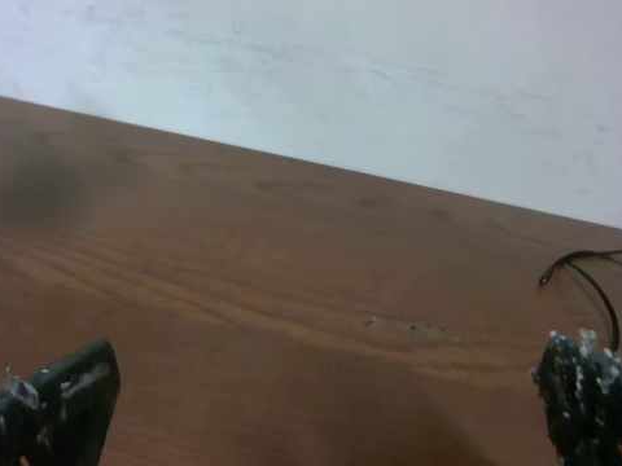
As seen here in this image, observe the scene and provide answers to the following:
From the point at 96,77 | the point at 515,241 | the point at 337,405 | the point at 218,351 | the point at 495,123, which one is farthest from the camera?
the point at 96,77

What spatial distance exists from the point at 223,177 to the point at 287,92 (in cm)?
14.8

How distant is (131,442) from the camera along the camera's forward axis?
0.798 ft

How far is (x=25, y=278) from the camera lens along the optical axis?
33.8 centimetres

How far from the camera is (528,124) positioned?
21.17 inches

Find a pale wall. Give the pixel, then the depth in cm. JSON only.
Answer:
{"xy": [429, 89], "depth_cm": 53.8}

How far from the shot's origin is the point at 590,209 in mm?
579

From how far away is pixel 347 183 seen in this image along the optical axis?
1.873 feet

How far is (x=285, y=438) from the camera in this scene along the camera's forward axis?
0.258 m

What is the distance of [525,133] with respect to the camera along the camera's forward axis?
0.544 m

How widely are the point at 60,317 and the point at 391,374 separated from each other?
0.248 meters

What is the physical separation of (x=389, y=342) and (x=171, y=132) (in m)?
0.460

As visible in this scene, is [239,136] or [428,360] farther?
[239,136]

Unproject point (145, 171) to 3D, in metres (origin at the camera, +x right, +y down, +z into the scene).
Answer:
(-0.200, -0.075, 0.515)

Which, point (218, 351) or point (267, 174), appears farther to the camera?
point (267, 174)

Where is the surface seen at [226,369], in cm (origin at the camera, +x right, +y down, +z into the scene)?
(-5.9, 9.5, 29.4)

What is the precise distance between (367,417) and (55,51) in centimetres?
63.3

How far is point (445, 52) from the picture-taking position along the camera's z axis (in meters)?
0.514

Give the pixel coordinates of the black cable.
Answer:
[600, 291]
